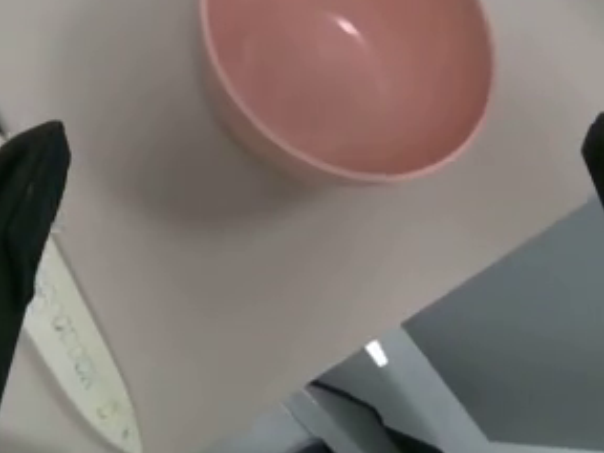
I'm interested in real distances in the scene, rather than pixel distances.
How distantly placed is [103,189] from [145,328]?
0.226ft

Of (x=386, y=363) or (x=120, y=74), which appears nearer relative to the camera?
(x=120, y=74)

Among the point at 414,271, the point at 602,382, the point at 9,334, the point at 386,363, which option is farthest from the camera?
the point at 386,363

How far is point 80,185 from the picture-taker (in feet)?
1.06

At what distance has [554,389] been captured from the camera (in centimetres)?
91.7

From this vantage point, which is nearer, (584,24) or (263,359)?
(263,359)

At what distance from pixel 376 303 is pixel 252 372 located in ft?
0.25

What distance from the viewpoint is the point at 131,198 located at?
331 millimetres

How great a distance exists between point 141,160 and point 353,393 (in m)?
0.81

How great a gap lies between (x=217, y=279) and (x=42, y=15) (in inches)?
6.30

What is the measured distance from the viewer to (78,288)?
0.31m

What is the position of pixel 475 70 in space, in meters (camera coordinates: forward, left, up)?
(0.333, -0.083, 0.076)

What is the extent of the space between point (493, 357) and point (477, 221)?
0.63 meters

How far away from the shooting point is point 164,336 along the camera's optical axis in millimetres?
320

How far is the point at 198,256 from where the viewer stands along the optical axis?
1.100ft

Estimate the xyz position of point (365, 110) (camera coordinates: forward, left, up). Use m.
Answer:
(0.375, -0.034, 0.064)

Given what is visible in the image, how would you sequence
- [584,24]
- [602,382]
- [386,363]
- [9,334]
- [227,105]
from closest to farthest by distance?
[9,334] → [227,105] → [584,24] → [602,382] → [386,363]

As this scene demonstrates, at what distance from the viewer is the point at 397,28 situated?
0.37 metres

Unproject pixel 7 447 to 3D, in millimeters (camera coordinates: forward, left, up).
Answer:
(285, 122, -91)

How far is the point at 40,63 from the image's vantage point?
33.2cm

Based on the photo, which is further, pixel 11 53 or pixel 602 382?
pixel 602 382

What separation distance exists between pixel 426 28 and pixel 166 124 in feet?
0.47

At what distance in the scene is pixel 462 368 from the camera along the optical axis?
3.472ft
